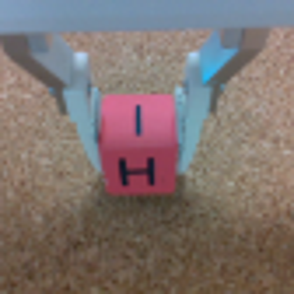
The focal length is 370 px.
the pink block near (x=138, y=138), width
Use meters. 0.035
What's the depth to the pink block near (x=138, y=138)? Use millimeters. 166
